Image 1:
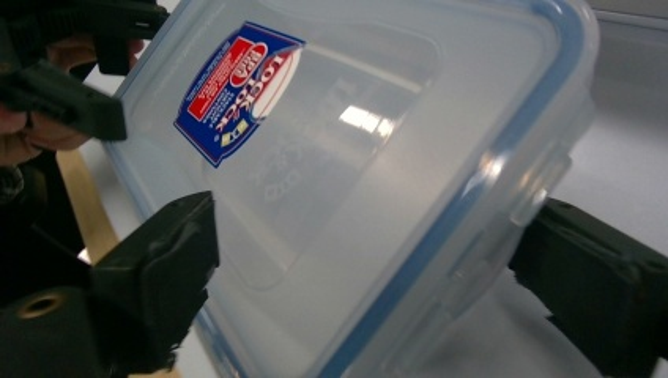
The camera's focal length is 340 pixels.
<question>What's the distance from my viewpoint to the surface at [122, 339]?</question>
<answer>Looks like 6.3 cm.</answer>
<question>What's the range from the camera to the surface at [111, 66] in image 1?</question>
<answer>I'd estimate 21.9 cm.</answer>
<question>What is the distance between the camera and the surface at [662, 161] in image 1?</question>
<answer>Maybe 11.4 cm.</answer>
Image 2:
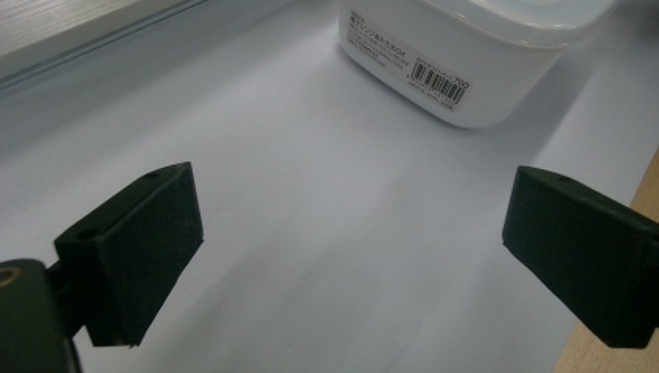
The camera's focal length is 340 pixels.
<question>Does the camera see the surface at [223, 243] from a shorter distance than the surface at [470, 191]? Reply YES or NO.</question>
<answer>YES</answer>
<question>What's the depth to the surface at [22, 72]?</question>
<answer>It's 15.9 cm away.</answer>
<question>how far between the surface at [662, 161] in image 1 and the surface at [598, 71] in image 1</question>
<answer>Best guess: 4.3 cm.</answer>
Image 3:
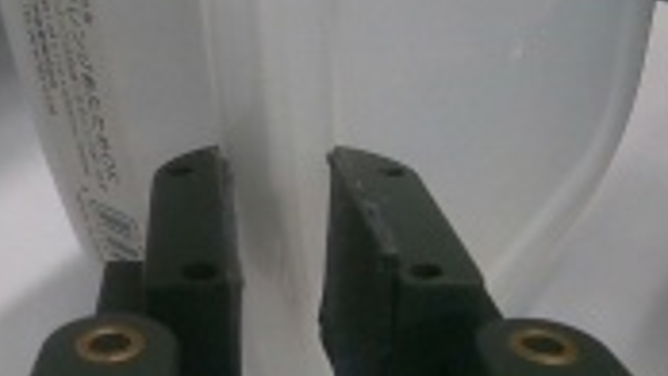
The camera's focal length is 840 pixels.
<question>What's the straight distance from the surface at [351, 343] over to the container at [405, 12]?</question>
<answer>That's roughly 7.0 cm.</answer>
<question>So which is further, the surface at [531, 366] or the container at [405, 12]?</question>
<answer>It would be the container at [405, 12].</answer>
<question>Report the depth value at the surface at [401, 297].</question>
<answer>The depth is 8.1 cm.</answer>
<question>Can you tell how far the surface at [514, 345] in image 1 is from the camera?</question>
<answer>It's roughly 11.5 cm from the lens.</answer>
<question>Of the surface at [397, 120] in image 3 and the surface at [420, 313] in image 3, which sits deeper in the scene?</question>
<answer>The surface at [397, 120] in image 3 is deeper.</answer>
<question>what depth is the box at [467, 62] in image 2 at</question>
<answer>About 14.0 cm from the camera.</answer>
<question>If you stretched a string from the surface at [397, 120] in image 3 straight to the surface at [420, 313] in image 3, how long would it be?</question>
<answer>Around 7.6 cm.</answer>
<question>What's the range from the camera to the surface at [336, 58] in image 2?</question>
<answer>The depth is 19.3 cm.</answer>
